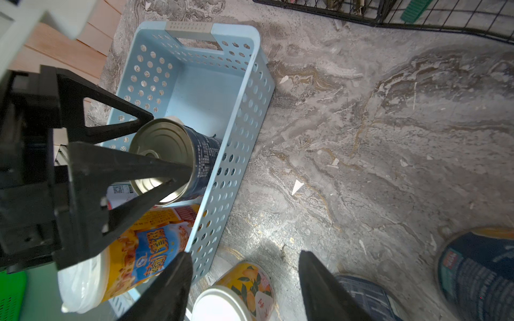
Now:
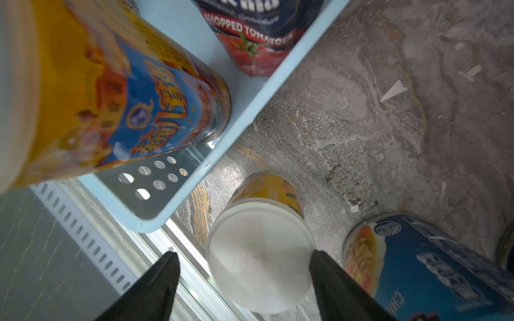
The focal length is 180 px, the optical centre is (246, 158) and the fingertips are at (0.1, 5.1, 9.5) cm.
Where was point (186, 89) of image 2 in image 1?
[170, 234]
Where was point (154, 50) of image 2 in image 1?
[153, 223]
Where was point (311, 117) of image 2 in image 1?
[257, 216]
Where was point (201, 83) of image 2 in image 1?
[181, 224]
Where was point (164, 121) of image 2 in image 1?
[155, 257]
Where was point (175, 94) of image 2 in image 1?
[160, 242]
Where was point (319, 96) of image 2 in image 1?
[257, 202]
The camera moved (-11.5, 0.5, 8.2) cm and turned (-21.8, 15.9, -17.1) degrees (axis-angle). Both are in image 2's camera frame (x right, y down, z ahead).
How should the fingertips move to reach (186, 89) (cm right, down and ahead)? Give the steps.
Match in image 1: (170, 234)
Lens distortion: small
Corrected for the turn = (170, 234) rotated by (21.8, -15.9, 17.1) degrees = (97, 133)
Shift in x = 97 - 186 = -89 px
Pixels from centre = 97 - 246 = -149 px
Depth = (focal length * move right - pixels from centre * move ahead) / shift = (180 * (-11.5) - (-149) * 8.2) / (-89) = (-2070 - (-1221.8)) / (-89) = -848.2 / (-89) = 9.5 cm
Right of the camera: about -3.2 cm
Down from the camera: about -3.4 cm
Offset = (right, down, depth) - fingertips = (-3.2, -3.4, 9.5) - (0.1, 5.1, 9.5) = (-3.3, -8.5, 0.0) cm
Between the fingers? no
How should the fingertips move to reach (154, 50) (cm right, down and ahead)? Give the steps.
Match in image 1: (153, 223)
Lens distortion: small
Corrected for the turn = (153, 223) rotated by (21.8, -15.9, 17.1) degrees = (74, 115)
Shift in x = 74 - 154 = -80 px
Pixels from centre = 74 - 246 = -172 px
Depth = (focal length * move right - pixels from centre * move ahead) / shift = (180 * (-11.5) - (-172) * 8.2) / (-80) = (-2070 - (-1410.4)) / (-80) = -659.6 / (-80) = 8.2 cm
Right of the camera: about -4.2 cm
Down from the camera: about -4.6 cm
Offset = (right, down, depth) - fingertips = (-4.2, -4.6, 8.2) - (0.1, 5.1, 9.5) = (-4.3, -9.7, -1.3) cm
Between the fingers? no
